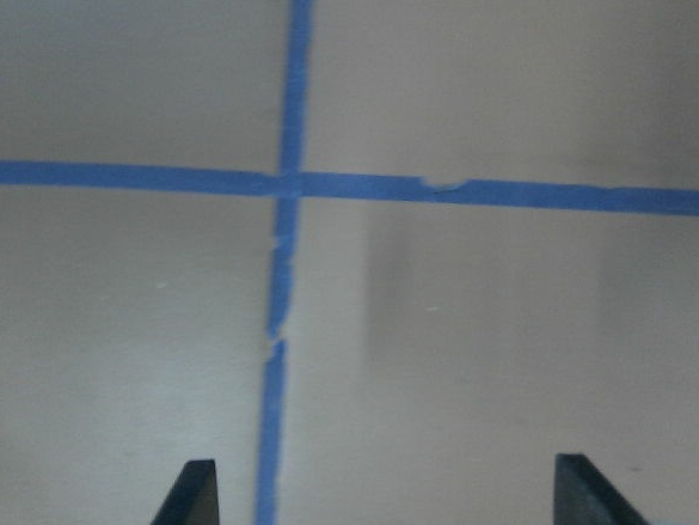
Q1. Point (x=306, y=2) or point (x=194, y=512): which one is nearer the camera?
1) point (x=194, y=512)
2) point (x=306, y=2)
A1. 1) point (x=194, y=512)

